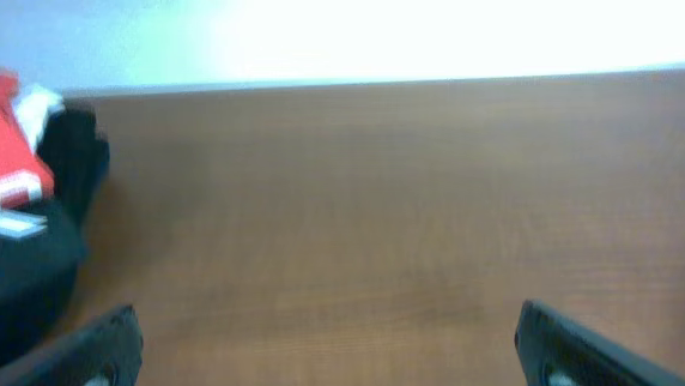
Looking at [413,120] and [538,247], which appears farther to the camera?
[413,120]

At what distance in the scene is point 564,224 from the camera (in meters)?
0.36

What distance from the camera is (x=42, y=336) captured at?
0.872 feet

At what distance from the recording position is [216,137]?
0.48 metres

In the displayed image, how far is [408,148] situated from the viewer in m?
0.46

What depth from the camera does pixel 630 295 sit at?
0.982ft

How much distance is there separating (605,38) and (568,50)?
56 mm

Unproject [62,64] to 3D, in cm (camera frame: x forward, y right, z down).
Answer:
(54.0, -40.3, -18.5)

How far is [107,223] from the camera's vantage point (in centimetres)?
35.8

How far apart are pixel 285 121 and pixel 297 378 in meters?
0.34

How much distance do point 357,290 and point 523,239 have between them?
6.19 inches

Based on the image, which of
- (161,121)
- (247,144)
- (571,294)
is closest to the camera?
(571,294)

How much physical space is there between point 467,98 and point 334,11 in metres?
0.23

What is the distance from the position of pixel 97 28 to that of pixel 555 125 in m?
0.62

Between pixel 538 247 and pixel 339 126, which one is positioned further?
pixel 339 126

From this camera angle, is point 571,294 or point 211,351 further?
point 571,294

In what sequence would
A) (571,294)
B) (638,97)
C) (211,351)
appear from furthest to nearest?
1. (638,97)
2. (571,294)
3. (211,351)

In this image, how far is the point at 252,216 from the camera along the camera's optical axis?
0.37 m

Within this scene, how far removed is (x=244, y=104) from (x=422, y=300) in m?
0.38

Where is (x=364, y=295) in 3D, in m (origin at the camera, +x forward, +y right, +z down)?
(0.298, 0.017, 0.078)

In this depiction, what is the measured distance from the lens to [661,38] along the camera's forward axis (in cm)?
60.7

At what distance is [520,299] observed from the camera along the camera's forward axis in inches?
11.66

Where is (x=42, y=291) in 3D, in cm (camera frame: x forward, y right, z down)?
(25.9, -20.6, 6.8)
